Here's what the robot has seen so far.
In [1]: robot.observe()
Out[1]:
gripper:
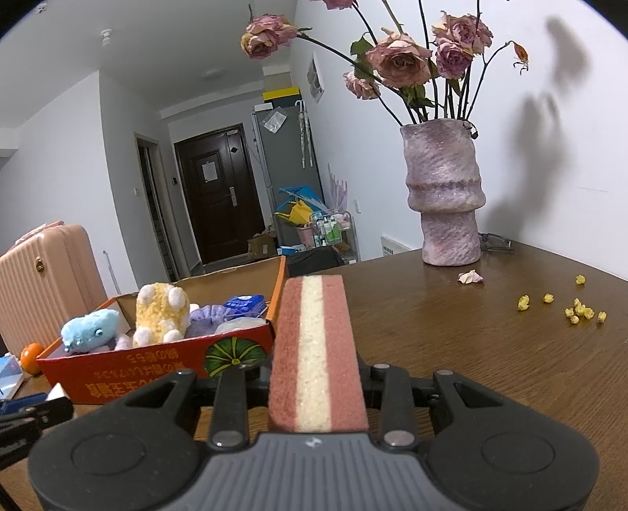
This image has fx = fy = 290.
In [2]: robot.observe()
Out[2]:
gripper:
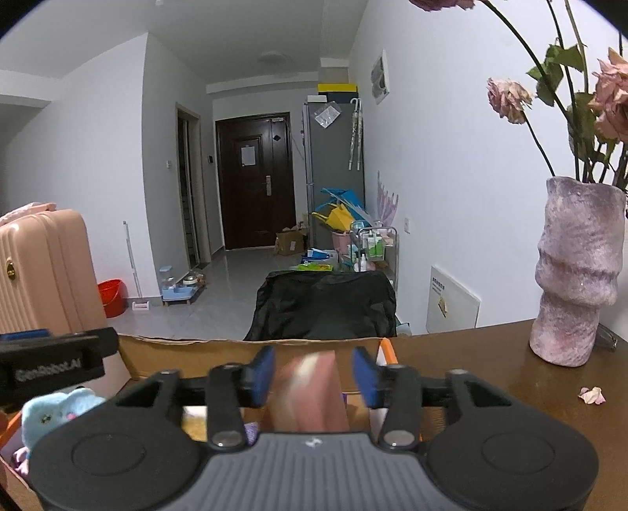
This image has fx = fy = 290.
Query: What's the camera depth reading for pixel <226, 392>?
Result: 0.08 m
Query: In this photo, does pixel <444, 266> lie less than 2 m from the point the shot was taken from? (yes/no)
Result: Yes
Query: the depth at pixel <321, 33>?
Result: 2.16 m
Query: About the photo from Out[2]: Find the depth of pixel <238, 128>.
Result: 3.98 m
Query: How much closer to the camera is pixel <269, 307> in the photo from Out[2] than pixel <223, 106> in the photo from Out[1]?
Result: 2.84 m
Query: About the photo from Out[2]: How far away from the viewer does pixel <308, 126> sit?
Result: 2.48 m
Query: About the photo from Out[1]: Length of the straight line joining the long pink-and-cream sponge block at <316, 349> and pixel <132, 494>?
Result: 0.08 m
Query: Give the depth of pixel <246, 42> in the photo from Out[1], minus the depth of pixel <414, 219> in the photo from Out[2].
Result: -1.21 m
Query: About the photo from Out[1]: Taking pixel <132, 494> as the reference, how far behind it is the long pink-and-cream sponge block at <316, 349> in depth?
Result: 0.07 m
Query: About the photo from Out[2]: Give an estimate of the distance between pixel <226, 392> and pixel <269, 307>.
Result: 0.99 m
